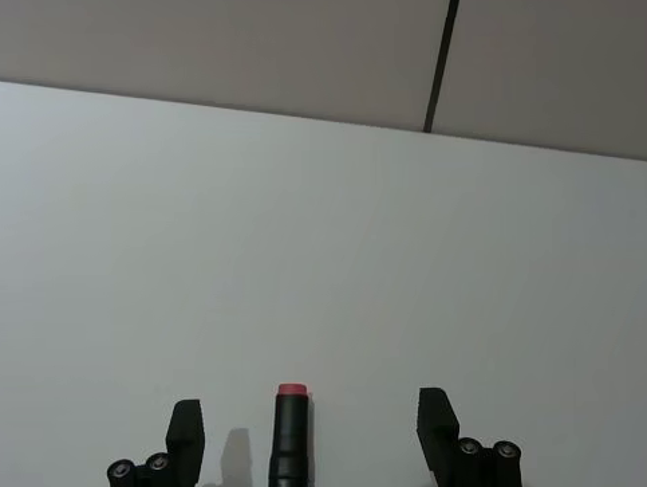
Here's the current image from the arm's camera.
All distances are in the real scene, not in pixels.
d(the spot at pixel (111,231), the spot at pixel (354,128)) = 15.7 centimeters
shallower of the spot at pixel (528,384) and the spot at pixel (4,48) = the spot at pixel (528,384)
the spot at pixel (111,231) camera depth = 29.5 centimeters
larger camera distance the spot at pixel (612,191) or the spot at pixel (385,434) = the spot at pixel (612,191)
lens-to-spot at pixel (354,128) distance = 32.9 centimeters
